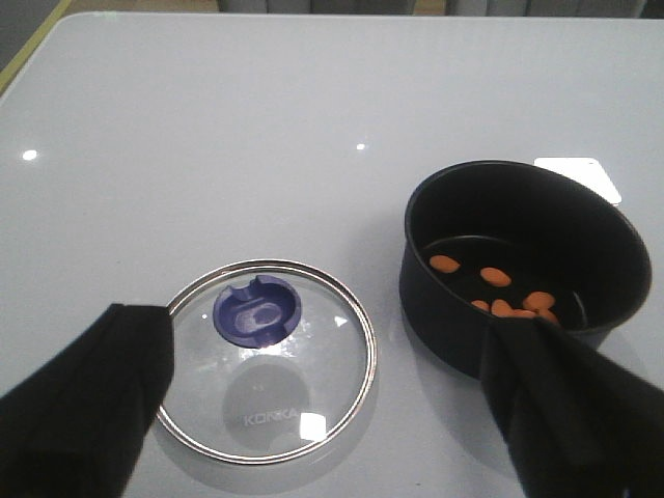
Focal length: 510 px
Point (25, 286) appears at a camera distance of 43 cm.
Point (502, 354) appears at a camera distance of 10 cm.
Point (441, 261) appears at a camera distance of 45 cm.
Point (355, 284) appears at a camera distance of 44 cm.
Point (522, 321) appears at a camera distance of 10 cm.
Point (294, 180) appears at a camera distance of 53 cm.
Looking through the camera, point (247, 269) is about 44 cm away.
